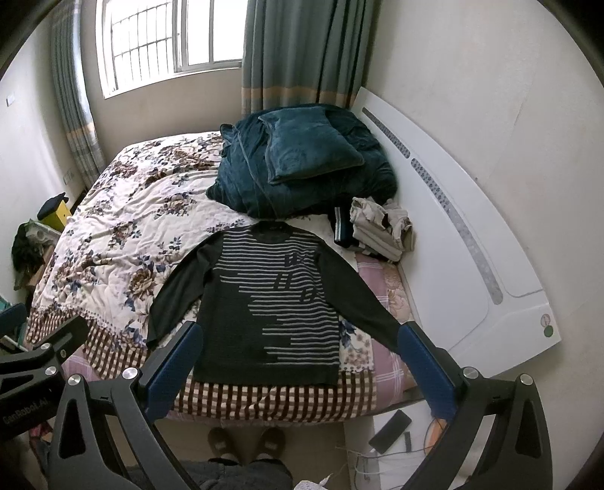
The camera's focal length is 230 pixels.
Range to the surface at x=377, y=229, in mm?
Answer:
roughly 876 millimeters
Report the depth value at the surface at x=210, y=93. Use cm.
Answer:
roughly 144.9 centimeters
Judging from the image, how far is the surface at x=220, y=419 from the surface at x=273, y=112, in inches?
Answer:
roughly 60.3 inches
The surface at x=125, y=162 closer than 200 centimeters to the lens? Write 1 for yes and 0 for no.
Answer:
1
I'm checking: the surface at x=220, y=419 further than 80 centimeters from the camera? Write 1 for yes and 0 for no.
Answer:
0
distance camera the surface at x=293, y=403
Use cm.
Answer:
roughly 56.5 centimeters
